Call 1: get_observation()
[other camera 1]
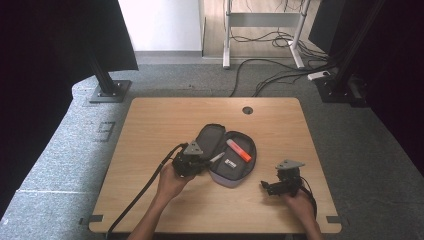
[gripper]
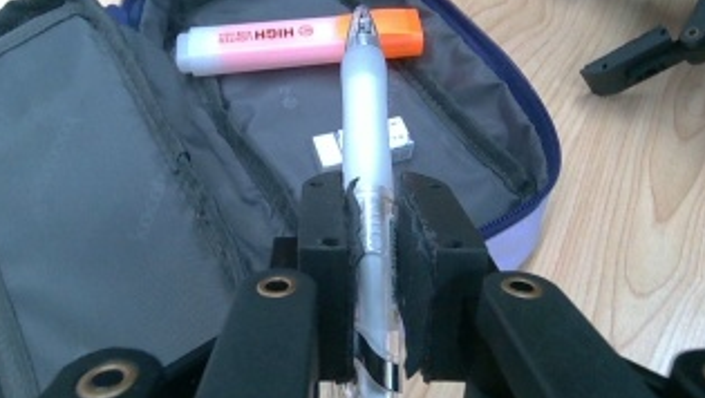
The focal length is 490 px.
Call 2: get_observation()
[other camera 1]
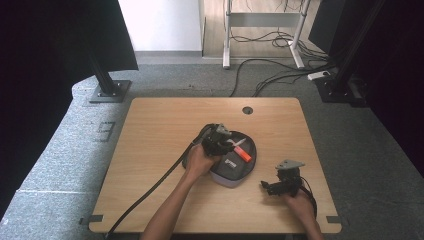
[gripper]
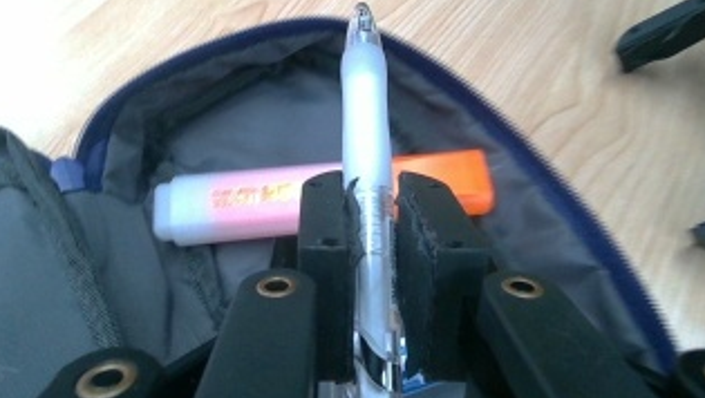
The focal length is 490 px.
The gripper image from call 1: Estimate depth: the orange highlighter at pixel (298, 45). 23.7 centimetres
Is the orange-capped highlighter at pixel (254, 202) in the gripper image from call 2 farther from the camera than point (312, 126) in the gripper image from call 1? no
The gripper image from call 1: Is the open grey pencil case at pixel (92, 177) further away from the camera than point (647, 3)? no
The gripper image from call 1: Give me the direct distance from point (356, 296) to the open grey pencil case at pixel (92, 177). 14.1 centimetres
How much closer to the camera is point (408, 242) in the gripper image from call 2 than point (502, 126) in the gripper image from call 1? 13.4 centimetres
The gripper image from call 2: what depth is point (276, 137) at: 19.9 centimetres
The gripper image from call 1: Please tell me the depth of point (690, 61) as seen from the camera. 23.6 centimetres
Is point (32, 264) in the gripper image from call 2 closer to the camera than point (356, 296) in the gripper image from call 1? no
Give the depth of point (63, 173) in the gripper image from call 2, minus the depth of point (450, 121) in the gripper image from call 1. -8.1 centimetres
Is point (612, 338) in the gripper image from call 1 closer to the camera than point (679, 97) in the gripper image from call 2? yes
